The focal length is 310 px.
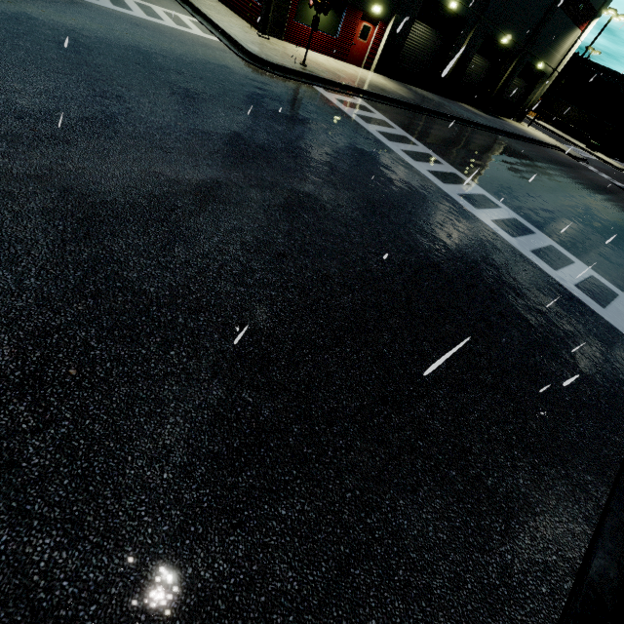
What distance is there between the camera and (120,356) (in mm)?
2908

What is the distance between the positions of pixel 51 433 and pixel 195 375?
1.12 meters

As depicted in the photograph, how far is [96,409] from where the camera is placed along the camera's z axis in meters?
2.56

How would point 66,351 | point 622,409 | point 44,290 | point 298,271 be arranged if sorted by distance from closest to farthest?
point 66,351 < point 44,290 < point 298,271 < point 622,409

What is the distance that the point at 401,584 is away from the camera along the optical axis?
2480 mm

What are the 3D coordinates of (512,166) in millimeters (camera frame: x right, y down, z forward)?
(10757, -7825, 16750)

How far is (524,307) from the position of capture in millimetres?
6355

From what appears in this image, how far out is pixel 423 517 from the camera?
9.48 feet

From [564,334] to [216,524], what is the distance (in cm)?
696

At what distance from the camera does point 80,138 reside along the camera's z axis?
496 centimetres

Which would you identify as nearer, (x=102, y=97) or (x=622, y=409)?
(x=622, y=409)

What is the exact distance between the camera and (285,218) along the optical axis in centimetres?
547

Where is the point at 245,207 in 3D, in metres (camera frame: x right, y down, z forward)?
(-1.13, -1.77, 5.28)

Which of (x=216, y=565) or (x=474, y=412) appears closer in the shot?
(x=216, y=565)

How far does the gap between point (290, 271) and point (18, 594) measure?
12.5 ft

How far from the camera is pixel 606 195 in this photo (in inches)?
868

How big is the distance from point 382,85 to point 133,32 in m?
13.8

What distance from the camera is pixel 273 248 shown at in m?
4.80

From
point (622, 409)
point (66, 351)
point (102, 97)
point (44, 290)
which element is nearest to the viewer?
point (66, 351)

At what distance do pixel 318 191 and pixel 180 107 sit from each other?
3.75m

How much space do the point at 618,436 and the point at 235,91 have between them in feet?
38.3

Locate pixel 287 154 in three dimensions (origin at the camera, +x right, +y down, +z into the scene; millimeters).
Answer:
(-588, -3722, 7375)

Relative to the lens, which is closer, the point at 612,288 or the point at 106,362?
the point at 106,362
